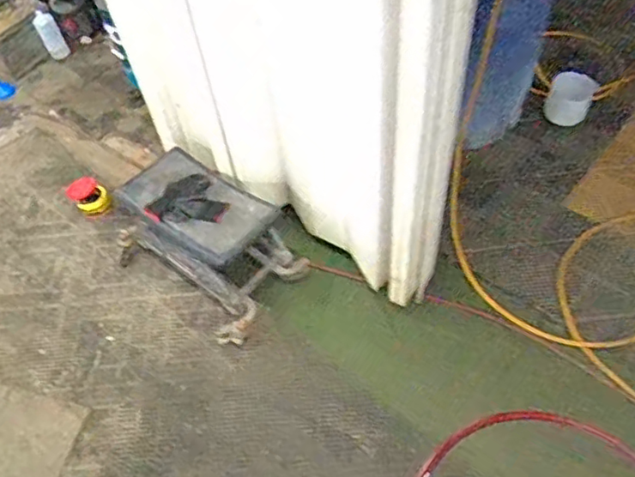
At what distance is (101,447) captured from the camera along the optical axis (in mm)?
1622

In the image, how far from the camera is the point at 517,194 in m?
2.021

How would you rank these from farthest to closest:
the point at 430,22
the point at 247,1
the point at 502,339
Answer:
the point at 502,339 > the point at 247,1 > the point at 430,22

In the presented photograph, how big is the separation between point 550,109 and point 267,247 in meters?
1.248

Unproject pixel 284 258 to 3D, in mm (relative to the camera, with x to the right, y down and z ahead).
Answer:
(-106, 65, 1872)

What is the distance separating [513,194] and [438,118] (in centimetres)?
87.4

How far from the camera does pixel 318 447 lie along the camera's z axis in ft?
5.155

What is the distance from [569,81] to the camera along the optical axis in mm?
2219

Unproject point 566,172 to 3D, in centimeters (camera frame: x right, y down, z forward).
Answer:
(87.2, -23.0, 203.2)

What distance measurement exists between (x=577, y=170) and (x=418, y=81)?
1174 mm

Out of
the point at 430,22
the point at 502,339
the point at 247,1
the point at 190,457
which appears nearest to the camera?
the point at 430,22

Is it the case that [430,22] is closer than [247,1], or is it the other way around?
[430,22]

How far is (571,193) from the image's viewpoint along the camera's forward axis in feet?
6.706

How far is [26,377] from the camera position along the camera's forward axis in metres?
1.759

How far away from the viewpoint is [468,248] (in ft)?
6.513

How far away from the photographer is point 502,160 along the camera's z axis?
2.072m

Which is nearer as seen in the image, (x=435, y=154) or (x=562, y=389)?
(x=435, y=154)

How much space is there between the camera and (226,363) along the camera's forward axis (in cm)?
172.6

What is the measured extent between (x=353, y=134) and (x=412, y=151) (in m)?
0.328

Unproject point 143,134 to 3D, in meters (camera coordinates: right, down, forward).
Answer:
(-0.721, -0.433, 2.411)

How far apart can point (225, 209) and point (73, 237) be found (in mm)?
677

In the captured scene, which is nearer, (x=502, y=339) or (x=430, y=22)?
(x=430, y=22)

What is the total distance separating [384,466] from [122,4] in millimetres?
1418
